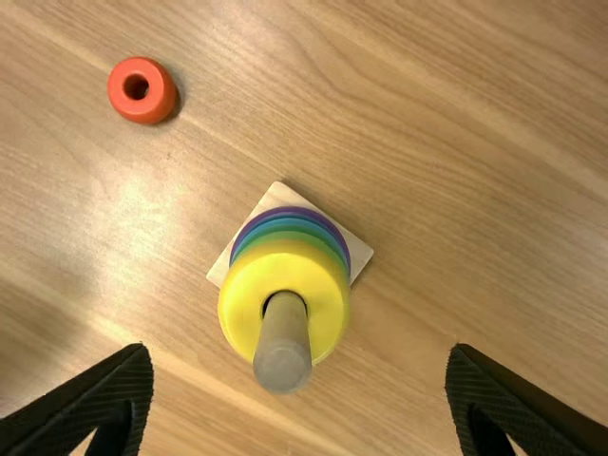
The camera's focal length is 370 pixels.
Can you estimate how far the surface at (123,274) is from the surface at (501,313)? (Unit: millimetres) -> That's roughly 283 mm.
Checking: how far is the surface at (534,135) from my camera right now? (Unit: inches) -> Somewhere near 10.5 in.
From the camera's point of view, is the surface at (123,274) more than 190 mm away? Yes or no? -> Yes.
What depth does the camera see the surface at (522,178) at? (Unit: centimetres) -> 27.0 cm, roughly.
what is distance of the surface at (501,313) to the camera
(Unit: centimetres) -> It's about 27.7 cm away.
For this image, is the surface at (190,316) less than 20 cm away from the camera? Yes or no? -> No.
